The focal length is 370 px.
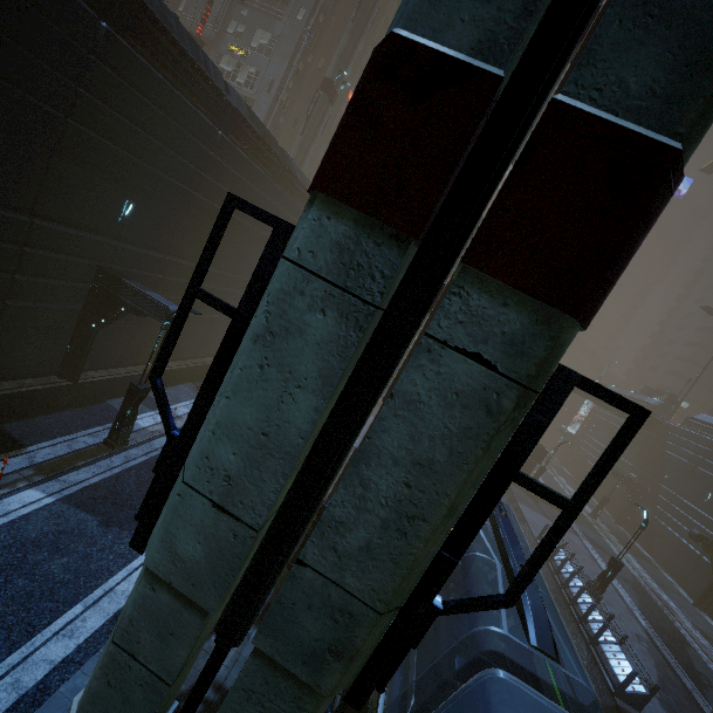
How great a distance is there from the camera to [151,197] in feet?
49.7

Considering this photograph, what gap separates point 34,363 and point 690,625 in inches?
1517

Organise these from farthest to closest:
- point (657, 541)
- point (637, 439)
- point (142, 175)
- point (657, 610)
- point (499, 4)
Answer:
point (637, 439) > point (657, 541) > point (657, 610) > point (142, 175) > point (499, 4)

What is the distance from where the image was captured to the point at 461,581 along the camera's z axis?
9.21 m

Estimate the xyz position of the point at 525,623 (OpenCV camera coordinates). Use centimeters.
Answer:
(294, 468, 650)

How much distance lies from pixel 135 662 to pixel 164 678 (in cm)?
32

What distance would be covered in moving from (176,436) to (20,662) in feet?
23.8

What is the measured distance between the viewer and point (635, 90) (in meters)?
2.28

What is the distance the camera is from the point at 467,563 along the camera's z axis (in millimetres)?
9492

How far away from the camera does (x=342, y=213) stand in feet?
8.74

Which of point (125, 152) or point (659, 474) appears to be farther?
point (659, 474)

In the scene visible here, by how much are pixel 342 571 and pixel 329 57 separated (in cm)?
4728

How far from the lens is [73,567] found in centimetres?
852

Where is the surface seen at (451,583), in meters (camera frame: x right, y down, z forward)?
(2.40, 5.78, 9.43)

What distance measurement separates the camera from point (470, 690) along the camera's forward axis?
5.57 metres

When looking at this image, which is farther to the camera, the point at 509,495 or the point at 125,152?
the point at 509,495

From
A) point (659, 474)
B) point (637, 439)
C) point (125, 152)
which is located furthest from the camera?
point (637, 439)

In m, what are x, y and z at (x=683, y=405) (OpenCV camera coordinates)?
(53.36, 8.16, 61.95)

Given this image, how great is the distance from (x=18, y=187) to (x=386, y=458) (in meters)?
14.1

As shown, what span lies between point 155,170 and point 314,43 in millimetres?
29778

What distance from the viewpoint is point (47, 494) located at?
9908 millimetres

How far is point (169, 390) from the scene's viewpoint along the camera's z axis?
60.6 ft

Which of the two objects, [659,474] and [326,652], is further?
[659,474]
